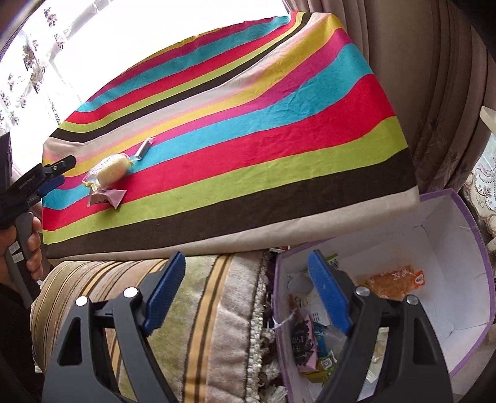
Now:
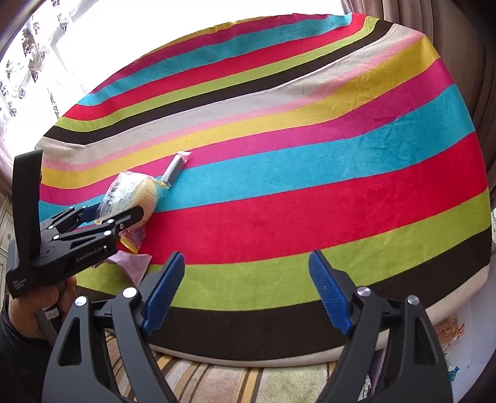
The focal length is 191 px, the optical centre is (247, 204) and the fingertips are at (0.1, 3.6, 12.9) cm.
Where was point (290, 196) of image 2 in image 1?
[207, 149]
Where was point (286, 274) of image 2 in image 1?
[195, 190]
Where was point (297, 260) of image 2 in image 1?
[204, 182]
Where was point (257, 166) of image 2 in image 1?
[194, 136]
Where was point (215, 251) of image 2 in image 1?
[159, 186]
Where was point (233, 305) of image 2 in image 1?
[163, 214]
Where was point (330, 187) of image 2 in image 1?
[235, 140]
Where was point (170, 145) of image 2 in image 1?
[146, 134]
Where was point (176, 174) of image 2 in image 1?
[145, 151]
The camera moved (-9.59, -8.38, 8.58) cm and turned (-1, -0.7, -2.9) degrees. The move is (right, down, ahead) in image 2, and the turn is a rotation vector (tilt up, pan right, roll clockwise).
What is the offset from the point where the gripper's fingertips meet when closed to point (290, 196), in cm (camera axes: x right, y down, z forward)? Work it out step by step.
Same point in image 1: (207, 149)
Lens distortion: small
Without the rotation = (207, 149) rotated by (1, 0.7, 2.9) degrees = (212, 144)
Disparity in x = 212 - 290 = -78 px
Pixels from centre = 212 - 247 = -35 px
Depth = (focal length · move right - pixels from centre · move ahead) / disparity = (191 · (-9.59) - (-35) · 8.58) / (-78) = (-1831.69 - (-300.3)) / (-78) = -1531.39 / (-78) = 19.6 cm
Right of the camera = (x - centre x) · depth / focal length = (290 - 247) · 19.6 / 191 = 4.4 cm
Down from the camera = (y - centre y) · depth / focal length = (196 - 204) · 19.6 / 191 = -0.8 cm
Offset = (right, down, depth) - fingertips = (4.4, -0.8, 19.6) - (0.1, 3.6, 12.9) = (4.3, -4.4, 6.7) cm
Is that point where the fingertips would close? no
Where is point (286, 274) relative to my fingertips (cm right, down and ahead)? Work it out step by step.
Same point in image 1: (195, 190)
Lens distortion: small
Without the rotation = (195, 190) rotated by (1, 0.7, 2.9) degrees = (198, 184)
Disparity in y = 184 - 274 = -90 px
Pixels from centre = 184 - 204 = -20 px
Depth = (focal length · move down - pixels from centre · move ahead) / disparity = (191 · (-8.38) - (-20) · 8.58) / (-90) = (-1600.58 - (-171.6)) / (-90) = -1428.98 / (-90) = 15.9 cm
Right of the camera ≈ 3.4 cm
Down from the camera ≈ 6.2 cm
Offset = (right, down, depth) - fingertips = (3.4, 6.2, 15.9) - (0.1, 3.6, 12.9) = (3.3, 2.6, 3.0) cm
Is that point where the fingertips would close? no
